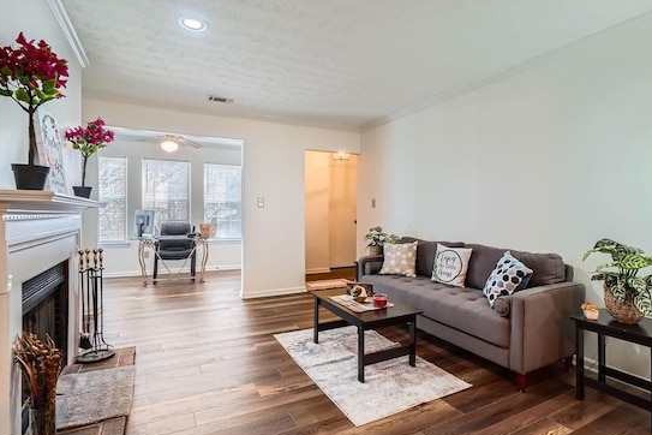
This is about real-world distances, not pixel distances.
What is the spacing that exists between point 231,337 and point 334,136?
11.0 feet

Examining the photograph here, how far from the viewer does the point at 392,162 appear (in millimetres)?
4859

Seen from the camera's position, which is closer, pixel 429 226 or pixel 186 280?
pixel 429 226

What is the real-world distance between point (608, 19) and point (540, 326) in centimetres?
227

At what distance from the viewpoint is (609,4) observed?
2.11 metres

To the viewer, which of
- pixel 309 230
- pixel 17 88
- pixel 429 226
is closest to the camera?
pixel 17 88

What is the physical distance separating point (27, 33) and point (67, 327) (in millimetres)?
2082

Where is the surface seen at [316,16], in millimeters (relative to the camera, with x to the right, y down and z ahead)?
(-64, -1405, 2284)

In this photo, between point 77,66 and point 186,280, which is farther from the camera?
point 186,280

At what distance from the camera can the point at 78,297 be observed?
2917 mm

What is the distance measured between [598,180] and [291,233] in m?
3.74

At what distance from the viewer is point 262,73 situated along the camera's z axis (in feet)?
10.8

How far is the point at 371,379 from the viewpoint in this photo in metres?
2.50

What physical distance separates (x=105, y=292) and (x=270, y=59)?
4.34 metres

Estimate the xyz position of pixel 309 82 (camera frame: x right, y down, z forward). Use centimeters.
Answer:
(-17, -143, 349)

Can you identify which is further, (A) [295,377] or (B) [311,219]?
(B) [311,219]

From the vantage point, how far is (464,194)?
3717 millimetres

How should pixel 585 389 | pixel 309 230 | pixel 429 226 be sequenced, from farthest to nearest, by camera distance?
pixel 309 230 > pixel 429 226 > pixel 585 389

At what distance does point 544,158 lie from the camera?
2.92 meters

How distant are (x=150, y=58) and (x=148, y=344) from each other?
2.61m

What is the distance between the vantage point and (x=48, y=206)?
5.51ft

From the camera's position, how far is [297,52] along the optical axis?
283cm

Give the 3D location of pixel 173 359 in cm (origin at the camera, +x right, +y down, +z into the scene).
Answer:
(-127, 119, 288)
